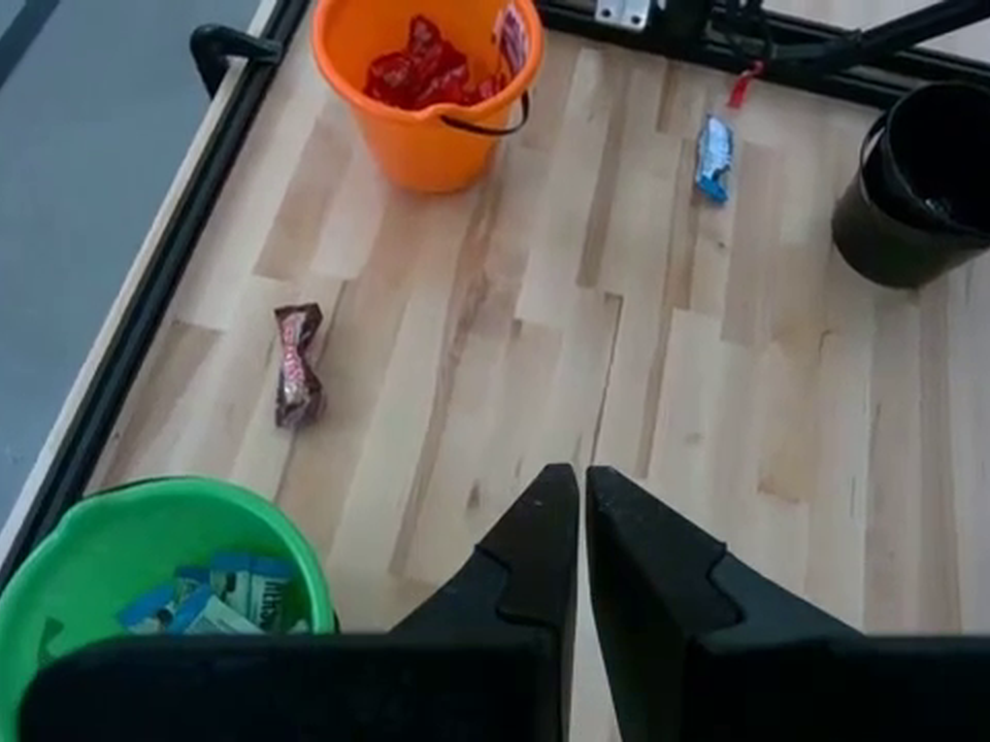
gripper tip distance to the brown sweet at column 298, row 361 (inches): 17
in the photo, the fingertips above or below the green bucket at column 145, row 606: above
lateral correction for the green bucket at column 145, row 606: left
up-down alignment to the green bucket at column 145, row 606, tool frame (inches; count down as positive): 9
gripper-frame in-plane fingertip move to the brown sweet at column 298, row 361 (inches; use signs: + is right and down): [-7, 4]
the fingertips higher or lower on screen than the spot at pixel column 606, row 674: higher
